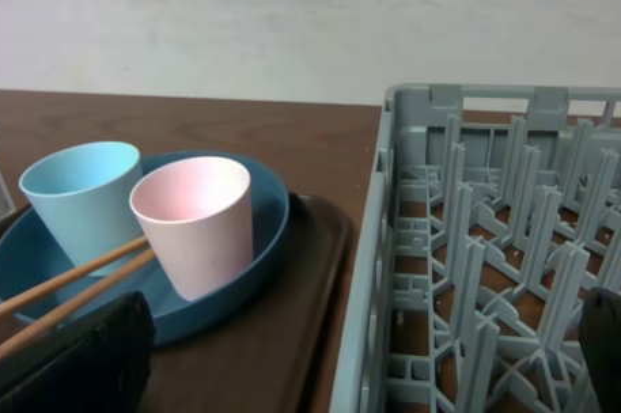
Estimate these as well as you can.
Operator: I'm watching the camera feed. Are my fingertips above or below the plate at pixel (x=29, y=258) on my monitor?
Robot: Below.
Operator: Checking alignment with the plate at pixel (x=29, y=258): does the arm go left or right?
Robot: Left.
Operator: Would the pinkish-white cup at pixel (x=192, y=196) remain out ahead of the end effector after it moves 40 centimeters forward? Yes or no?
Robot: No.
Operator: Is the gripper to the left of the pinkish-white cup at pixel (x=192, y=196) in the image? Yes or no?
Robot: No.
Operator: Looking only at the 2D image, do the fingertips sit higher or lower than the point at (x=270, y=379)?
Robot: Higher.
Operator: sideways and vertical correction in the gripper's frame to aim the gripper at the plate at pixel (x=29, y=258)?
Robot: Left by 232 millimeters, down by 116 millimeters.
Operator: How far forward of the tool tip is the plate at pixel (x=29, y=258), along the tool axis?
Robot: 180 millimeters.
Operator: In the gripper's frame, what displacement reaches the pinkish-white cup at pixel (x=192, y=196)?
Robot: Left by 118 millimeters, down by 78 millimeters, forward by 203 millimeters.
